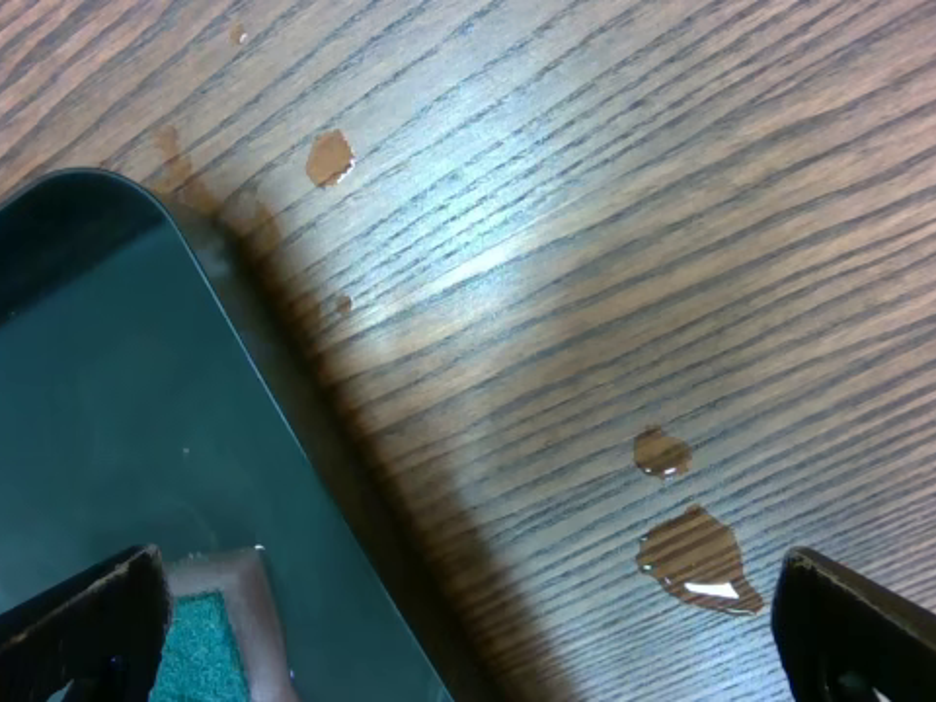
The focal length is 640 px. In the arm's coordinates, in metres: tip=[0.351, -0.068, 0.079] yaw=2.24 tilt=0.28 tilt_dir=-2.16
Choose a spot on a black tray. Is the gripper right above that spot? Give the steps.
Black tray: pixel (8, 449)
Where the gripper would land: (496, 424)
Gap right in the picture ≈ -0.150 m
Gap up in the picture ≈ -0.013 m
Picture right, in the arm's axes = (cos(yaw), sin(yaw)) = (cos(2.24), sin(2.24)) = (-0.620, 0.784)
Picture up, in the arm's axes = (-sin(yaw), cos(yaw)) = (-0.784, -0.620)
Move = gap right * picture right + gap up * picture up = -0.150 * (-0.620, 0.784) + (-0.013) * (-0.784, -0.620) = (0.103, -0.110) m
New position = tip + move = (0.351, -0.068) + (0.103, -0.110) = (0.454, -0.178) m
Length of the move = sqrt(0.103^2 + (-0.110)^2) = 0.151 m
Lined up (within 0.02 m)? 0.151 >= 0.02, so no
